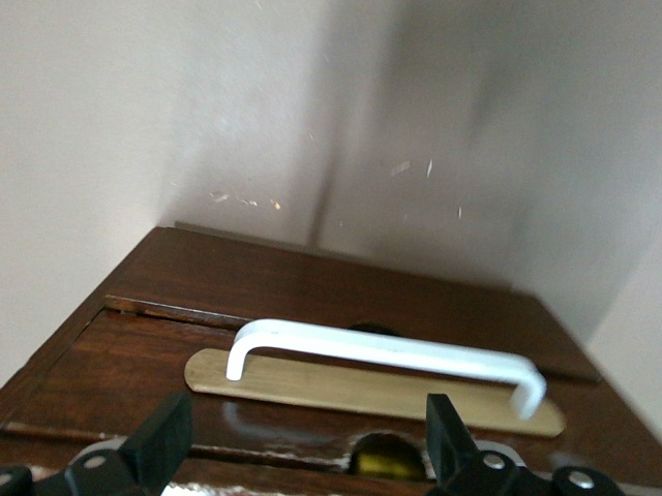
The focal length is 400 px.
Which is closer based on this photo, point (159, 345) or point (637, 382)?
point (159, 345)

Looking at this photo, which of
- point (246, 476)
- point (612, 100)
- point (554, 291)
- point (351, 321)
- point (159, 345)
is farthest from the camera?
point (554, 291)

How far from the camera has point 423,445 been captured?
0.604 ft

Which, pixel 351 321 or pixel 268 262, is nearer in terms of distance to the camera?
pixel 351 321

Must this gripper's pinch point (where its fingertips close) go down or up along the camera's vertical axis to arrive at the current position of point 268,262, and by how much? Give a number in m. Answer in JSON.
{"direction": "up", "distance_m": 0.054}

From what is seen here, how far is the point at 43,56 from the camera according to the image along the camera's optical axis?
0.884 feet

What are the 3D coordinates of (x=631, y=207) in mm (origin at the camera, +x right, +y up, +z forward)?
(249, 38, 333)

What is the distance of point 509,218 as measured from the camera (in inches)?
13.15

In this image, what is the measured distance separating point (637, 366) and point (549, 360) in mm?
234

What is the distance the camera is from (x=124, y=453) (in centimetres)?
11.5

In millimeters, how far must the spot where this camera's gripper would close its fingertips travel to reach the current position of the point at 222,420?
41

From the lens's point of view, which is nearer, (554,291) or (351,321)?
(351,321)

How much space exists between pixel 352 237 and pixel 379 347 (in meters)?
0.159

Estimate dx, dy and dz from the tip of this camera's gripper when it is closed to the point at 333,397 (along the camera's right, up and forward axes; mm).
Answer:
(10, -8, 31)

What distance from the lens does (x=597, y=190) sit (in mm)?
326

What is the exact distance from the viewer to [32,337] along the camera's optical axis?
1.219 feet

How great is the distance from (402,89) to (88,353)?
0.254m

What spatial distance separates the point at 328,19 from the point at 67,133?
0.206 m

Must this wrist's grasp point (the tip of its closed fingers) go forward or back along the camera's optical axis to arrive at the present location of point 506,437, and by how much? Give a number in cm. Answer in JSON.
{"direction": "forward", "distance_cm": 3.2}

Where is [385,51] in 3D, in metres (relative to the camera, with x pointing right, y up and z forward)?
(0.035, 0.139, 0.275)

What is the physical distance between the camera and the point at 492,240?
342mm

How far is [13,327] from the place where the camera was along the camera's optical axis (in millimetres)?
365

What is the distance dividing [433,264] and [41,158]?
1.056 ft

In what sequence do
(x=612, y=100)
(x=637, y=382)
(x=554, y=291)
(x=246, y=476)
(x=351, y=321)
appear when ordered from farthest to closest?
(x=637, y=382) > (x=554, y=291) > (x=612, y=100) > (x=351, y=321) > (x=246, y=476)

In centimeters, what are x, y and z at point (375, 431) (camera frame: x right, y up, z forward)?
(1.9, -8.3, 18.6)

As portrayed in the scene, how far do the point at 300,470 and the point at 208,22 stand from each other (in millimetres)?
272

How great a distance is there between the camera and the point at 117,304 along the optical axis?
8.88 inches
